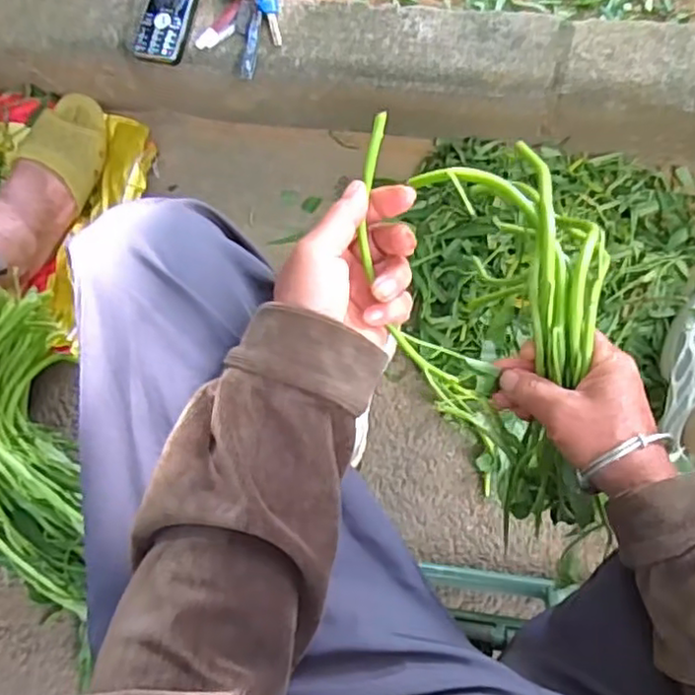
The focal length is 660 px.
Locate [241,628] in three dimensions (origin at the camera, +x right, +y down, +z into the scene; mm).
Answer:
(-52, 136, 318)

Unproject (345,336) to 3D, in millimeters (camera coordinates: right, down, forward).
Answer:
(-1, -6, 351)

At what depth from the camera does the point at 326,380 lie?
345mm

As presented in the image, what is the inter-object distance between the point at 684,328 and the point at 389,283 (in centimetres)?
53.2

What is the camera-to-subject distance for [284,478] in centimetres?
34.2

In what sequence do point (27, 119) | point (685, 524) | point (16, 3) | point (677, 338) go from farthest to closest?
point (27, 119) → point (16, 3) → point (677, 338) → point (685, 524)

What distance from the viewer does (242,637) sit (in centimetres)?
31.7

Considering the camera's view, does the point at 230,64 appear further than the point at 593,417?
Yes

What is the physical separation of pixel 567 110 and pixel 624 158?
0.385ft

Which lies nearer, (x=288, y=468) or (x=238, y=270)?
(x=288, y=468)

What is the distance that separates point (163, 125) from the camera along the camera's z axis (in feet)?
3.123

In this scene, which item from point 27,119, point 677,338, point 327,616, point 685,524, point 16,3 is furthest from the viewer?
point 27,119

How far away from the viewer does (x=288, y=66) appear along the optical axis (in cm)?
79.0

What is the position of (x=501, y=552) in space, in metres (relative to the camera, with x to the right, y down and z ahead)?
(0.183, 0.243, 0.768)

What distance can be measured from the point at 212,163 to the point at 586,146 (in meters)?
0.495

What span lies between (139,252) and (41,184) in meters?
0.611

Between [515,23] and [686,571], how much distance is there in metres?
0.636

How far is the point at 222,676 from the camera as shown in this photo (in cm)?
30.5

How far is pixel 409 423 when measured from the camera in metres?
0.817

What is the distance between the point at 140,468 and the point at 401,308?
0.571 ft

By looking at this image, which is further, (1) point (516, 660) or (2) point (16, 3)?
(2) point (16, 3)

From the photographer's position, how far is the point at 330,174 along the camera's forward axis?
0.914 metres

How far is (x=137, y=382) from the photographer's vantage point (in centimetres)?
36.6
